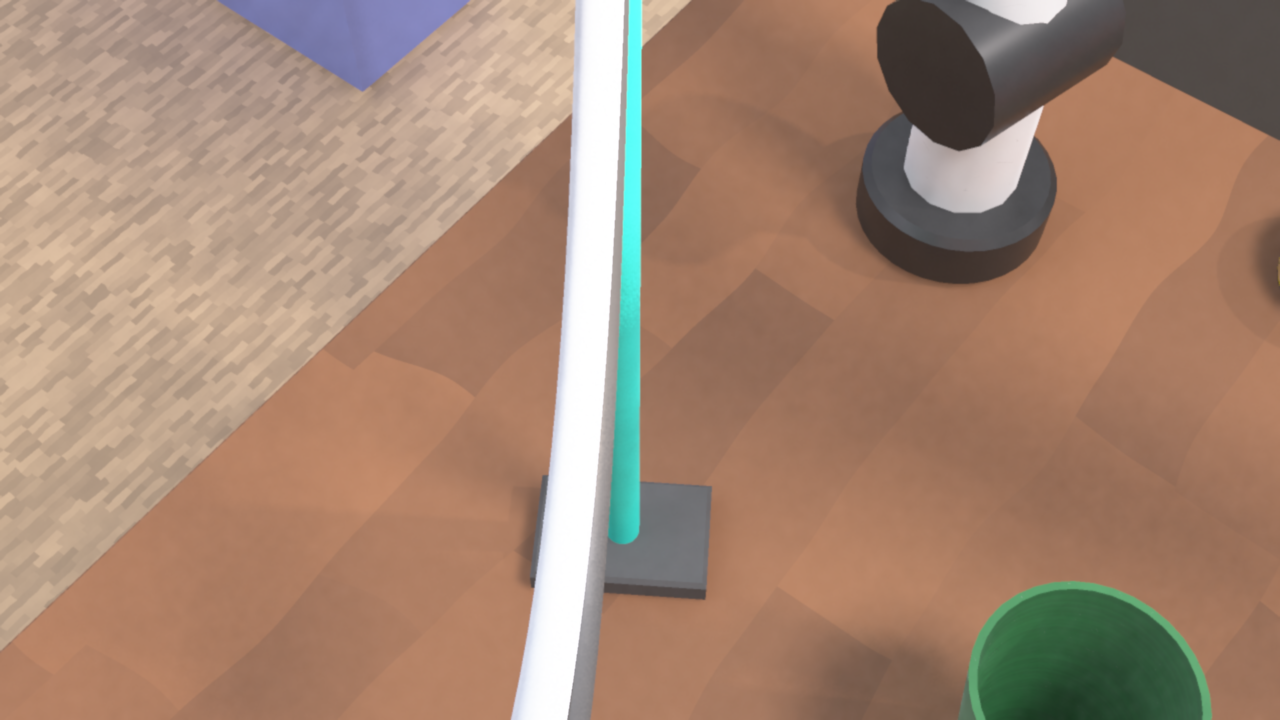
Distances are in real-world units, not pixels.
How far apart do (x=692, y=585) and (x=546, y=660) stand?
33.0 cm

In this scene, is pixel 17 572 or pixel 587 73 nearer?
pixel 587 73

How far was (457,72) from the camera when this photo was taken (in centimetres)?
174.8

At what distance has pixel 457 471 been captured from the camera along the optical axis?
68.3 centimetres

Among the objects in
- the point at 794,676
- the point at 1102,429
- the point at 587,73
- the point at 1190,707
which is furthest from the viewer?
the point at 1102,429

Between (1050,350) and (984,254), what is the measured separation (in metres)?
0.057

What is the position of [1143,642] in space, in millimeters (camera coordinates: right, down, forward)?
(181, 102, 534)

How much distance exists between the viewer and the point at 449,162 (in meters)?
1.674

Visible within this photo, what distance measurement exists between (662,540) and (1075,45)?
277 mm

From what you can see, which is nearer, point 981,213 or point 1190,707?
point 1190,707

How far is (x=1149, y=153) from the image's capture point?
2.580ft

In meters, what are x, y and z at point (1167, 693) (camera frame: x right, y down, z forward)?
(0.188, 0.119, 0.531)

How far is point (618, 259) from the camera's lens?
15.36 inches

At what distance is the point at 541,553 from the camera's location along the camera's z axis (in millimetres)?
338

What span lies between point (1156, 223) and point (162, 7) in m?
1.388

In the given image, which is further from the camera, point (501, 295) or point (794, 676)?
point (501, 295)

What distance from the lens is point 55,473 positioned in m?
1.460

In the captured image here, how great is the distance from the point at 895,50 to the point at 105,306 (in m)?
1.135

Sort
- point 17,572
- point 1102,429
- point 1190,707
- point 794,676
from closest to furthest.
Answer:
point 1190,707 < point 794,676 < point 1102,429 < point 17,572

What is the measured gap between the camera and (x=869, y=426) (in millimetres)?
696

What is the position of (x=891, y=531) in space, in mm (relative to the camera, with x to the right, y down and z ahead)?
(113, 77, 667)

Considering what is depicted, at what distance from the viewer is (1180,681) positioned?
521mm
